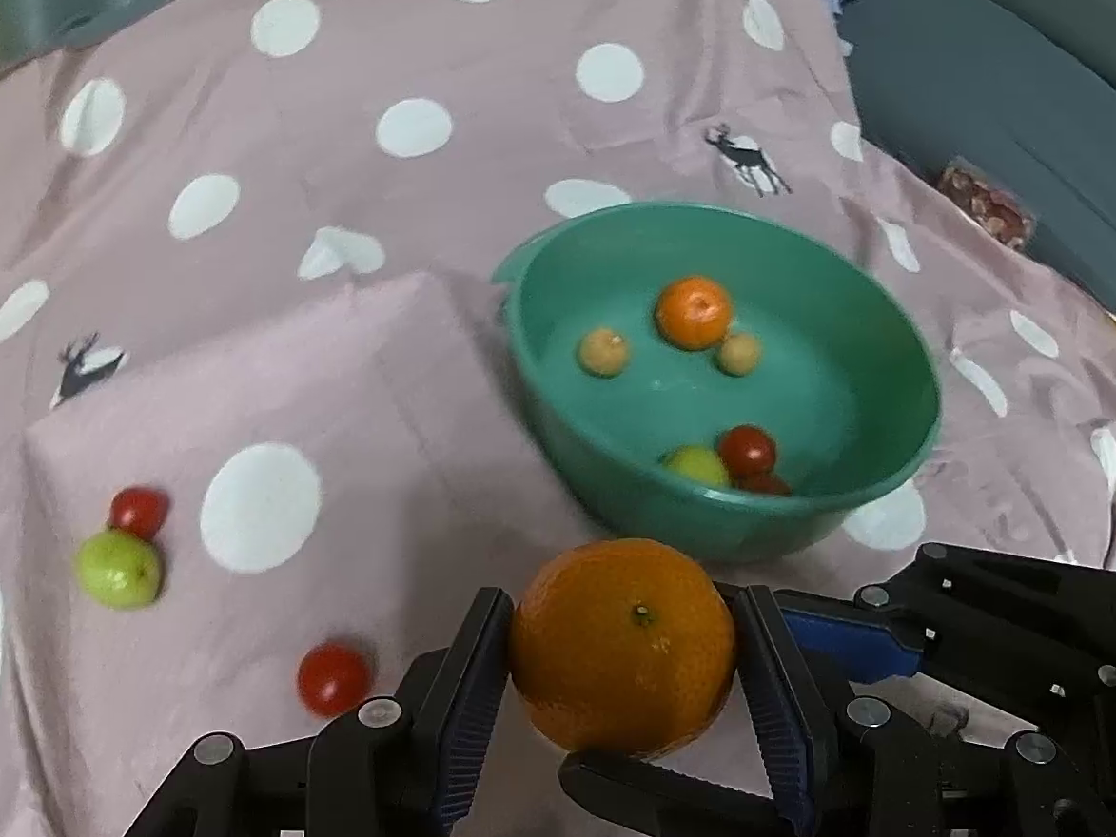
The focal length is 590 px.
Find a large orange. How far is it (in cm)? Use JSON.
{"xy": [622, 647], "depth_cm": 9.6}
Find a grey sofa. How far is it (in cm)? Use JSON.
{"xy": [1060, 114], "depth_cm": 51.3}
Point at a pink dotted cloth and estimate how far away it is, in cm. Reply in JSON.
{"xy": [403, 409], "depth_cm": 27.5}
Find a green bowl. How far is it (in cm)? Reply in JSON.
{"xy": [727, 533], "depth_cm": 22.0}
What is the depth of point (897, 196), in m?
0.596
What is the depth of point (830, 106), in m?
0.582
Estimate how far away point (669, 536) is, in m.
0.235
